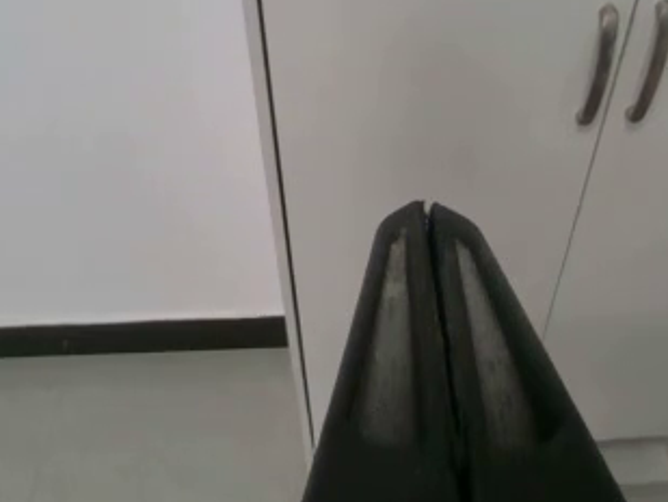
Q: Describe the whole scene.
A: A black two-fingered gripper points up into the view from the bottom, with its fingers together. Behind it is a white cabinet with two metal door handles, and to the left are a plain pale wall with a dark baseboard and a grey floor.
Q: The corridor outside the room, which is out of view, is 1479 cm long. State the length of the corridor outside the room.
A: 1479 cm
Q: Distance of the point at (39,46) from the lens?
A: 87.3 cm.
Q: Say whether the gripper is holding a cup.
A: No, it isn't holding a cup.
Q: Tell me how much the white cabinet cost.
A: The photo doesn't show what the cabinet cost, so I can't tell.
